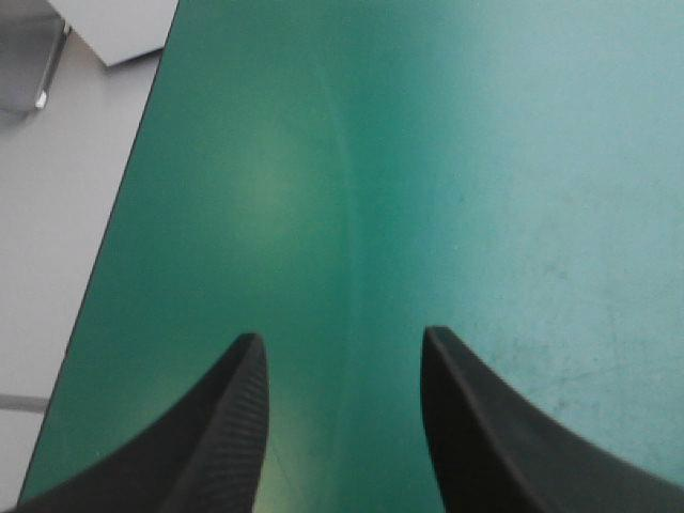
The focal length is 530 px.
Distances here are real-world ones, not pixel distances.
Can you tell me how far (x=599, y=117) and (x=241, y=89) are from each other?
27.5 centimetres

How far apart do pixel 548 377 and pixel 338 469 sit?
0.133m

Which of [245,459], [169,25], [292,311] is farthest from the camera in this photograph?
[169,25]

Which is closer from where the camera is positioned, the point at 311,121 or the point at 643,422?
the point at 643,422

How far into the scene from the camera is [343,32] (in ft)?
1.463

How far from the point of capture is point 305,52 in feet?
1.462

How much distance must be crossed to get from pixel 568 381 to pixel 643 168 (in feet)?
0.493

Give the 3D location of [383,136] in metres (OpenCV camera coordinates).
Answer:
(0.034, -0.071, 0.397)

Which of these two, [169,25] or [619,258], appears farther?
[169,25]

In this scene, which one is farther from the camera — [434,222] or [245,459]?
[434,222]

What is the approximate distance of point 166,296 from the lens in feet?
1.239

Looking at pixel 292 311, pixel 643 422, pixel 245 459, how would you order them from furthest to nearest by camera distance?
pixel 292 311
pixel 643 422
pixel 245 459

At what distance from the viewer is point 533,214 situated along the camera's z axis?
13.77 inches

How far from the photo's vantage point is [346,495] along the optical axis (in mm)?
303

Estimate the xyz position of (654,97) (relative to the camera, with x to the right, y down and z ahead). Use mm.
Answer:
(218, -91, 367)

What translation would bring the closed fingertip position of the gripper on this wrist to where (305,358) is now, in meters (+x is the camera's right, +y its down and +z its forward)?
(-0.023, 0.051, 0.220)

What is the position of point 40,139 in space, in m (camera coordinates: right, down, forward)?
(-0.285, -0.087, 0.512)

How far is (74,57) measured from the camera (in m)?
0.546

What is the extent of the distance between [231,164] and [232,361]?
329 mm

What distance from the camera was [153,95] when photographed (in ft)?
1.515

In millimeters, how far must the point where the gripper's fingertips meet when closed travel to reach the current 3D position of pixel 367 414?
215

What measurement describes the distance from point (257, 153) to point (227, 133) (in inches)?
1.38

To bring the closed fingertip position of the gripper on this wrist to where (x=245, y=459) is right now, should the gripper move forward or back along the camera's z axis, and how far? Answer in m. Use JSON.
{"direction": "back", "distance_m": 0.023}

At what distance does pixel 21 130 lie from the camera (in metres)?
0.522

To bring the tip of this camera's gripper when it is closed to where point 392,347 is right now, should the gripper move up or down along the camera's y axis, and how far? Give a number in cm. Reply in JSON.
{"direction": "down", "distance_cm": 4.3}

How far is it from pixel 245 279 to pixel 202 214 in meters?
0.067

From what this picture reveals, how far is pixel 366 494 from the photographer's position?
0.302 meters
